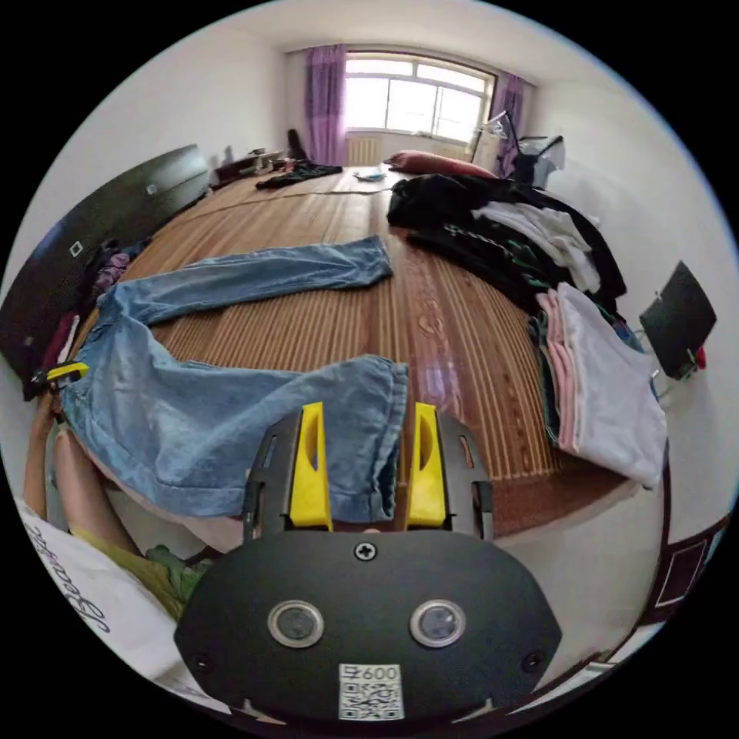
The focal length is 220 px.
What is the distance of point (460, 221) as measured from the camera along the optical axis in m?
0.500

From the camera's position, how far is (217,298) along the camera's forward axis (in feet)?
1.316

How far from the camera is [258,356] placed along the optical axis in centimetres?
33.2

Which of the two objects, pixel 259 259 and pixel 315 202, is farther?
pixel 315 202

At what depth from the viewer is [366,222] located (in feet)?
1.904

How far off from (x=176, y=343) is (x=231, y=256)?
0.283 meters

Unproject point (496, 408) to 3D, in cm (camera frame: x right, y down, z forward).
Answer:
(16.6, 4.1, 25.3)

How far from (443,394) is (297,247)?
504 millimetres

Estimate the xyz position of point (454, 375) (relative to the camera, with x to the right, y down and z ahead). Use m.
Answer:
(0.115, -0.002, 0.280)

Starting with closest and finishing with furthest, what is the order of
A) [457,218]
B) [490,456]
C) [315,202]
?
[490,456], [457,218], [315,202]

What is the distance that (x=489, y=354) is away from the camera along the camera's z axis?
0.974 feet

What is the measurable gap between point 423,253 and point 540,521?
0.542m

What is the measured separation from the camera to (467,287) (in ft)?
1.260

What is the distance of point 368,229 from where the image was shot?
0.547 metres

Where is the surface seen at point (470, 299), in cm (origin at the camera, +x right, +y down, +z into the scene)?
(18.9, -14.3, 36.3)

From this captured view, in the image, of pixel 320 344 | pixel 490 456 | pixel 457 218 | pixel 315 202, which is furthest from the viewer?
pixel 315 202

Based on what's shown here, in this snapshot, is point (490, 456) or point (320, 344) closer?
point (490, 456)

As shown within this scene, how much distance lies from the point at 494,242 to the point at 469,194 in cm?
21.8

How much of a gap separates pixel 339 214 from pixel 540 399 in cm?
78.2

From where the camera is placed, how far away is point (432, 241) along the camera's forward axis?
0.447 metres

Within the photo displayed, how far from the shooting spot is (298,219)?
60.8cm

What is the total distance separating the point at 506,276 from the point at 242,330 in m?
0.560

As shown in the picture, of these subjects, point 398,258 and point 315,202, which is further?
point 315,202
